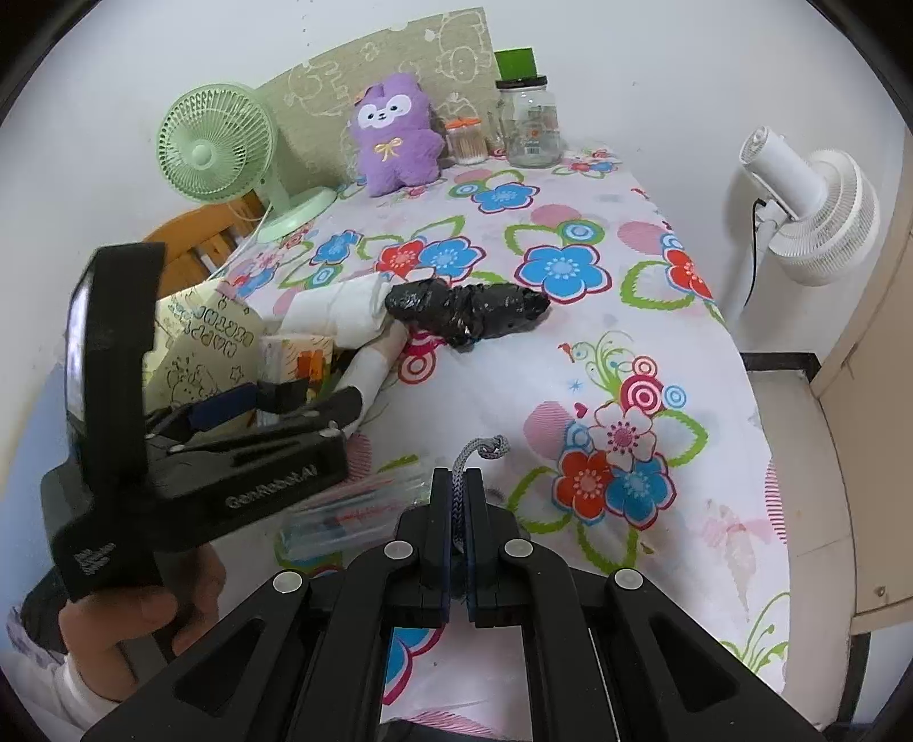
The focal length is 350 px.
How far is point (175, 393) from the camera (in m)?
0.190
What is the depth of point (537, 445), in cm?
19.2
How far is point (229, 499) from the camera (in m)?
0.092
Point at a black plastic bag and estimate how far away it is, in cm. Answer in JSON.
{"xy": [464, 315], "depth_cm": 23.4}
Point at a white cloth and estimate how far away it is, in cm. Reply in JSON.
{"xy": [347, 313], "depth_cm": 22.5}
